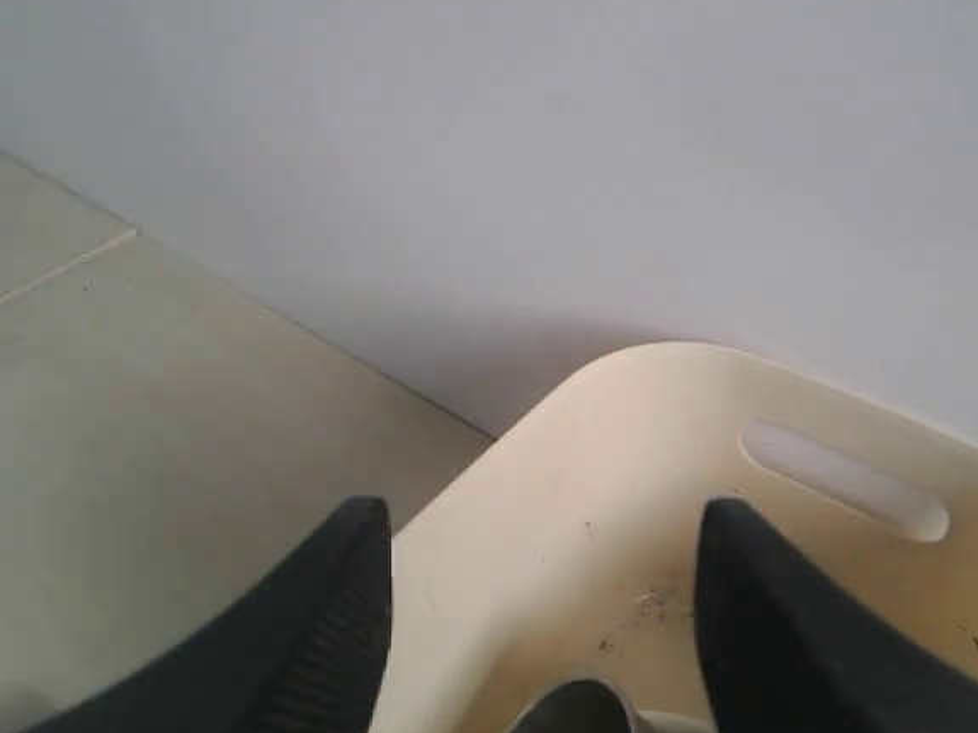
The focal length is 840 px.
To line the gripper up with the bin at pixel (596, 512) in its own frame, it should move 2 cm to the right and 12 cm down.
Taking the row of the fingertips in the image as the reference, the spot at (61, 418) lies above it.
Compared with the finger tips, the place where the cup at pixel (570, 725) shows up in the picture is lower.
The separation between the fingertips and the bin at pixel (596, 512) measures 23 cm.
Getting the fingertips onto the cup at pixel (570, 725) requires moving 1 cm to the right, 14 cm down and 11 cm forward.
